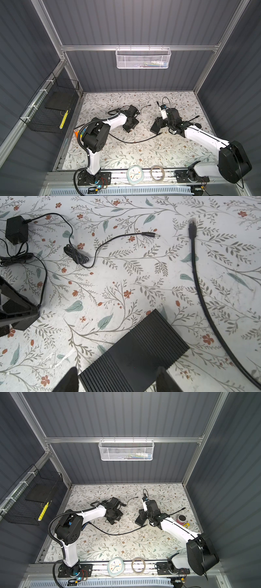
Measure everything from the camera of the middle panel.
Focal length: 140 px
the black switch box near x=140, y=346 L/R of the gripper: Right
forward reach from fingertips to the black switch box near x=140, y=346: 3.1 in
